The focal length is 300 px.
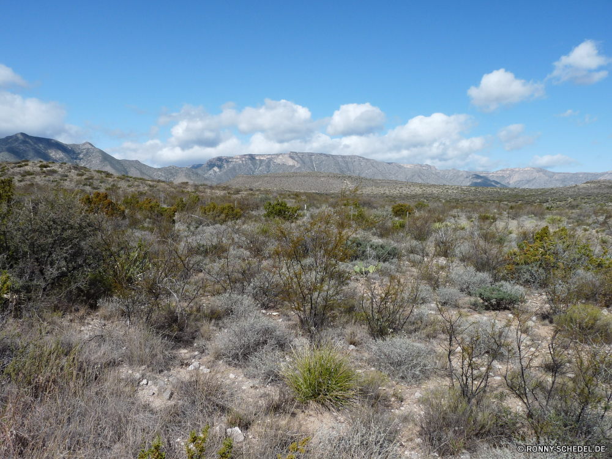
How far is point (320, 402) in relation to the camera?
3.13 meters

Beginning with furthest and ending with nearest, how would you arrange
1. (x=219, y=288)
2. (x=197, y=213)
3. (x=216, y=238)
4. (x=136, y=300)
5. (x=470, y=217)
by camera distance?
(x=470, y=217) > (x=197, y=213) > (x=216, y=238) > (x=219, y=288) > (x=136, y=300)

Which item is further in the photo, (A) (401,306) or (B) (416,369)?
(A) (401,306)

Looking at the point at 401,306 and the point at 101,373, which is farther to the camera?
the point at 401,306

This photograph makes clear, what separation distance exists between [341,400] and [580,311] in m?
3.97

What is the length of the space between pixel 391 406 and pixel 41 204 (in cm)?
611

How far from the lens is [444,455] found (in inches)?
102

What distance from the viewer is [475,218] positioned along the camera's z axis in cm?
1434

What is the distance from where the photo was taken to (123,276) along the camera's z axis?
4395mm

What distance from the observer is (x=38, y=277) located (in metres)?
4.59

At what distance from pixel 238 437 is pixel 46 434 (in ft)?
4.80

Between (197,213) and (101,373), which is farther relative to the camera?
(197,213)

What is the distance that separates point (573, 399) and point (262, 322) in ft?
11.6

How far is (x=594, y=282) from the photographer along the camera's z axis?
602 centimetres

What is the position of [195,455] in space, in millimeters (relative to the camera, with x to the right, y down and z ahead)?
(-760, 1555, 2062)

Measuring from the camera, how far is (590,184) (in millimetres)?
51688

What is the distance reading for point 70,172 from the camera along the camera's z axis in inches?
1232

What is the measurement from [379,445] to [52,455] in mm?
2437

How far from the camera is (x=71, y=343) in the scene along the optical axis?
142 inches

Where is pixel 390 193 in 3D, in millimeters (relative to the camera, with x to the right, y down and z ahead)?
(15359, -6598, 54344)

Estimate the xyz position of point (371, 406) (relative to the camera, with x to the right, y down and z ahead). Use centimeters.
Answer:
(66, 180, 304)

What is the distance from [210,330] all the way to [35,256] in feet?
9.80

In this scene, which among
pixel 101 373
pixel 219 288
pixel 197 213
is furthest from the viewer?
pixel 197 213
